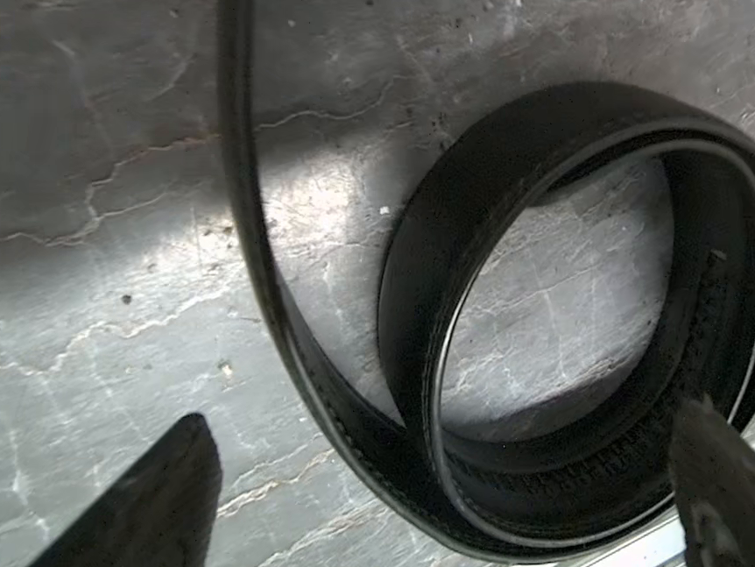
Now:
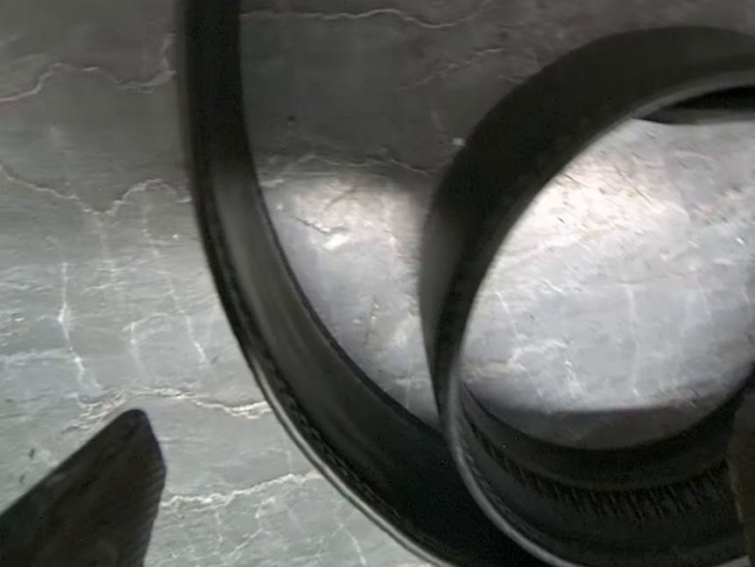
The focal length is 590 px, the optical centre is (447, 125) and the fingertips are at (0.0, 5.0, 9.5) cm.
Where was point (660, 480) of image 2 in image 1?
[603, 442]
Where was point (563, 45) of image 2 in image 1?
[460, 107]
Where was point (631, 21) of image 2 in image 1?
[512, 75]
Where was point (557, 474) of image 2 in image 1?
[520, 468]
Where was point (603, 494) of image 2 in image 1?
[561, 470]
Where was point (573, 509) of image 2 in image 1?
[541, 492]
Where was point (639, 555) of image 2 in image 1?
[598, 510]
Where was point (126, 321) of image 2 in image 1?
[88, 466]
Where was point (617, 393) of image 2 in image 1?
[550, 382]
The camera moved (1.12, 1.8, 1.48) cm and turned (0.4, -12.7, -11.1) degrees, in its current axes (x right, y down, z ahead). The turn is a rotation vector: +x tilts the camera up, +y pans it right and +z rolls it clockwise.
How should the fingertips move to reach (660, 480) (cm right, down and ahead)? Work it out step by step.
Match in image 1: (603, 442)
Lens distortion: small
Corrected for the turn = (603, 442) rotated by (-0.4, 12.7, 11.1) degrees = (682, 511)
Shift in y = 511 - 480 = 31 px
Pixels from centre = 511 - 125 = 386 px
Depth = (focal length * move down - pixels from centre * move ahead) / shift = (590 * 1.8 - 386 * 1.48) / 31 = (1062 - 571.28) / 31 = 490.72 / 31 = 15.8 cm
Right of the camera ≈ 5.7 cm
Down from the camera ≈ 8.9 cm
Offset = (right, down, depth) - fingertips = (5.7, 8.9, 15.8) - (0.0, 5.0, 9.5) = (5.7, 3.9, 6.3) cm
Is that point where the fingertips would close? no
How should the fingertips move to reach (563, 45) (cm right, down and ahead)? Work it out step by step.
Match in image 1: (460, 107)
Lens distortion: small
Corrected for the turn = (460, 107) rotated by (-0.4, 12.7, 11.1) degrees = (596, 126)
Shift in y = 126 - 45 = 81 px
Pixels from centre = 126 - 125 = 1 px
Depth = (focal length * move down - pixels from centre * move ahead) / shift = (590 * 1.8 - 1 * 1.48) / 81 = (1062 - 1.48) / 81 = 1060.52 / 81 = 13.1 cm
Right of the camera = (x - centre x) * depth / focal length = (563 - 447) * 13.1 / 590 = 2.6 cm
Down from the camera = (y - centre y) * depth / focal length = (45 - 125) * 13.1 / 590 = -1.8 cm
Offset = (right, down, depth) - fingertips = (2.6, -1.8, 13.1) - (0.0, 5.0, 9.5) = (2.6, -6.8, 3.6) cm
Is that point where the fingertips would close? no
